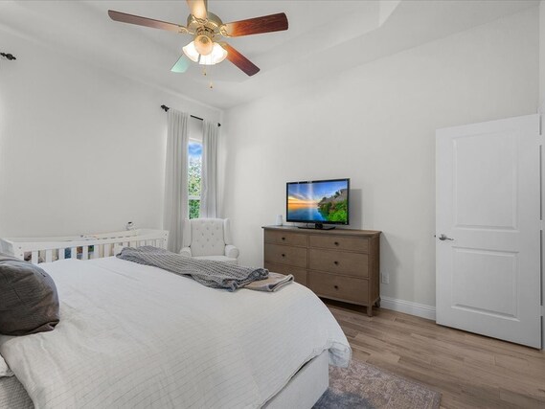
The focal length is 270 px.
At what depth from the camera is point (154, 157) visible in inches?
154

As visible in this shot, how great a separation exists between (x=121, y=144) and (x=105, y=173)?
0.45 metres

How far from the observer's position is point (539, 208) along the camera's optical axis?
7.68 feet

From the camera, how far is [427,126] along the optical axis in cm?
302

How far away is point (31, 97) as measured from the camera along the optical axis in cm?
282

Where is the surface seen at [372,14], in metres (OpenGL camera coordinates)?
(1.00, 1.91, -2.77)

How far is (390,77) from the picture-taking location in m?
3.26

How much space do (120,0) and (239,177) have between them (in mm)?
2720

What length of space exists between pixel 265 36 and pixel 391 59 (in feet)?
4.95

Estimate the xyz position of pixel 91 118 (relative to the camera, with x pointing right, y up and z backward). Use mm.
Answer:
(-2200, 1047, -3271)

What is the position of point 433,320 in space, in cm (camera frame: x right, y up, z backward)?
(168, -121, -290)

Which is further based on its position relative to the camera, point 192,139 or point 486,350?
point 192,139

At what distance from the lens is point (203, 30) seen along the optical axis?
6.68 ft

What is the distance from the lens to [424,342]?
244cm

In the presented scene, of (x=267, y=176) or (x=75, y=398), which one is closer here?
(x=75, y=398)

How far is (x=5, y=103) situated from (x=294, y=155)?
3.30 m

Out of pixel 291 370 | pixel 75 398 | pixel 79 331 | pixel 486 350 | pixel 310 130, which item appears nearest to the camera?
pixel 75 398

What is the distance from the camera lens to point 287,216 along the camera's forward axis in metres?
3.85

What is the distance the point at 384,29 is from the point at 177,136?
298 cm

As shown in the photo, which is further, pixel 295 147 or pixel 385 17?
pixel 295 147

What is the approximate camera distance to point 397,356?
2.19 m

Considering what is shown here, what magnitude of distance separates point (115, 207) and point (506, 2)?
15.1ft

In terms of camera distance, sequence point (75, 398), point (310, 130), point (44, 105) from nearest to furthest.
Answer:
point (75, 398) < point (44, 105) < point (310, 130)
